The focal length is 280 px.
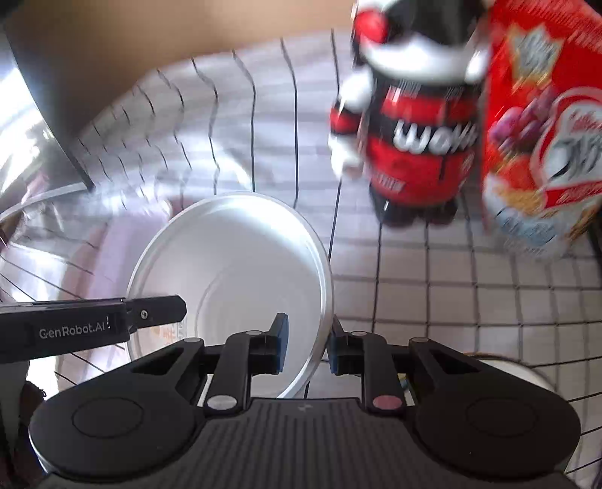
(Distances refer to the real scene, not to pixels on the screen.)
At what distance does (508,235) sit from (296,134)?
227mm

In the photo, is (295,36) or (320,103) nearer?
(295,36)

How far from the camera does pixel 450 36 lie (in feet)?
0.309

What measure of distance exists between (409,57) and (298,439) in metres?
0.170

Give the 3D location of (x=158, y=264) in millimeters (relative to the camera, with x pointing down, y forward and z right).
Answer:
(5, 141, -82)

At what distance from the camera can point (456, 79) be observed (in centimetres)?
11.9

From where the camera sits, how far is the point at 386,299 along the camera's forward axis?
0.771ft

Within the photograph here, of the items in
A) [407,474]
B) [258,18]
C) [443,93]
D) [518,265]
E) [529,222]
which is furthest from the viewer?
[518,265]

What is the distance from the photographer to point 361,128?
0.181 meters

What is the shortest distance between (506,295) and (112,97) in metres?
0.512

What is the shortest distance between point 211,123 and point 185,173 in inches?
2.81

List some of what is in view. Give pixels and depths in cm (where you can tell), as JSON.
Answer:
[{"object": "red cereal bag", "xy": [542, 143]}, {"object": "bowl", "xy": [233, 271], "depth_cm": 14.8}]

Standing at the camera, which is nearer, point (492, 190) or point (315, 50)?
point (492, 190)

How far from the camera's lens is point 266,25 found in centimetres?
19.7

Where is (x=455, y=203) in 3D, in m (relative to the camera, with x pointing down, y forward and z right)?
(-0.052, 0.247, 0.149)

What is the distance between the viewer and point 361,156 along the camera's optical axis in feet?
0.632

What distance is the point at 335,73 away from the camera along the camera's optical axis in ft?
0.799

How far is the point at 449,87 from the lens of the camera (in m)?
0.126
